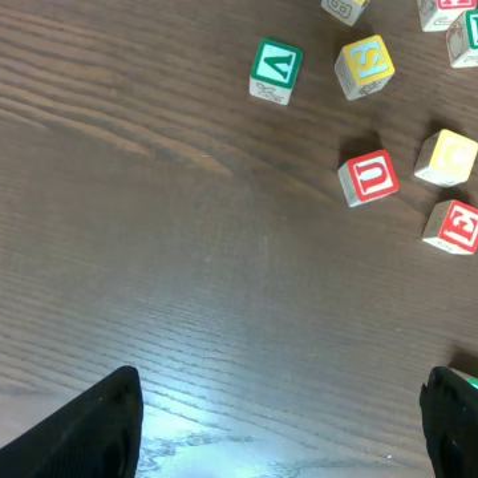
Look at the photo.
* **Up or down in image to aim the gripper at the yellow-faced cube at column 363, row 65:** up
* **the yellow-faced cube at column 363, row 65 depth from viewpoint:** 30 centimeters
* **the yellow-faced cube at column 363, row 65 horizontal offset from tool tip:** right: 6 centimeters
